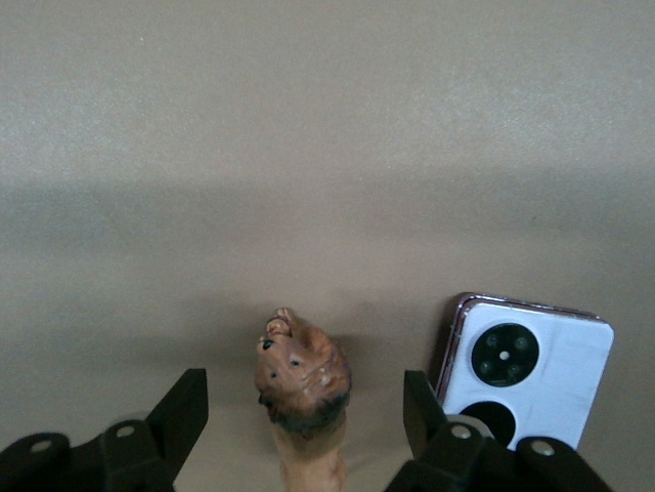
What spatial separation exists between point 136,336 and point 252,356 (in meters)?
0.06

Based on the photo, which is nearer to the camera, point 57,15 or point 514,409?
point 57,15

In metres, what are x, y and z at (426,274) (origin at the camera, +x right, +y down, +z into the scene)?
(0.046, 0.011, 0.191)

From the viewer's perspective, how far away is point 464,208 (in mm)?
185

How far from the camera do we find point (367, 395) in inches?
7.99

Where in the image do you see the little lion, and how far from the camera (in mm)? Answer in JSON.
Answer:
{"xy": [303, 374], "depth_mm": 125}

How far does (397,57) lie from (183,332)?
0.16m

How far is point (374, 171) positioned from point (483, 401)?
4.73 inches

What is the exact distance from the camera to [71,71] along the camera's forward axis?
0.17 meters

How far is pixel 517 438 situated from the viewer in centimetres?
19.3

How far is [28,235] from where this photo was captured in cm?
18.2

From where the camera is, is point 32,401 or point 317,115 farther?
point 32,401

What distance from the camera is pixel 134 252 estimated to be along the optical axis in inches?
7.26

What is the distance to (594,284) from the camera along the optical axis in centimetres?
19.4

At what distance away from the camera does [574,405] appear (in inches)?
7.46

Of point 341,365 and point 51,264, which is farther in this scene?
point 51,264

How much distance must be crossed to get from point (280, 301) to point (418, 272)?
67 millimetres

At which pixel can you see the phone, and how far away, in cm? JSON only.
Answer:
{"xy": [526, 374], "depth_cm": 18.5}

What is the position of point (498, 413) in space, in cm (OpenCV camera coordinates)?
(8.1, 7.8, 18.9)
